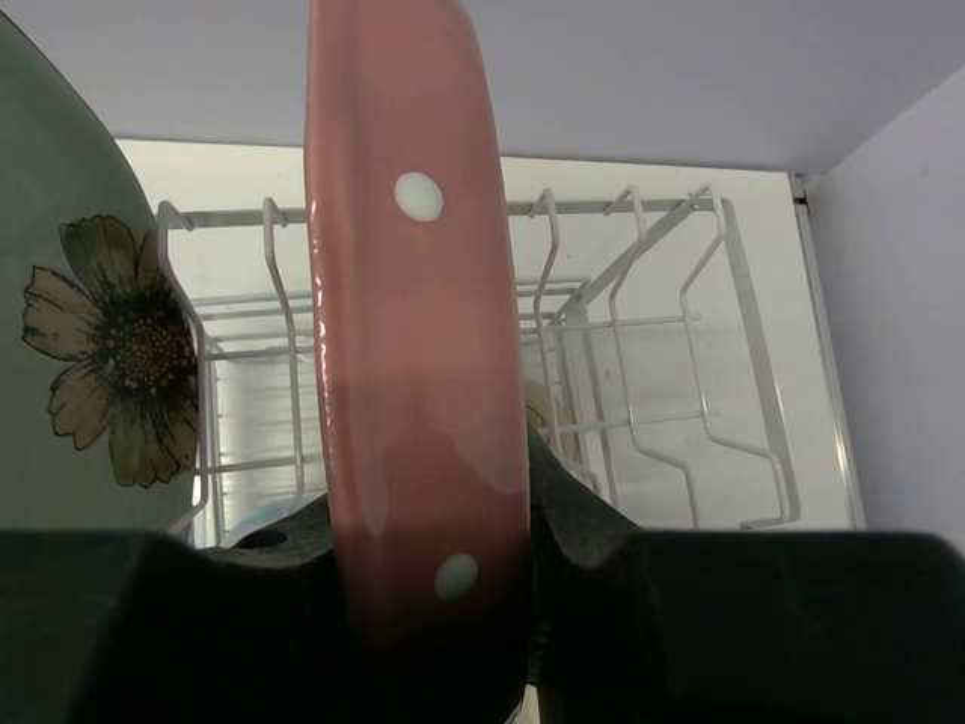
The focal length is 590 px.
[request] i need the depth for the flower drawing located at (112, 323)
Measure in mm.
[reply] About 210 mm
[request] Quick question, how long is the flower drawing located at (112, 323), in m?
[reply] About 0.095 m
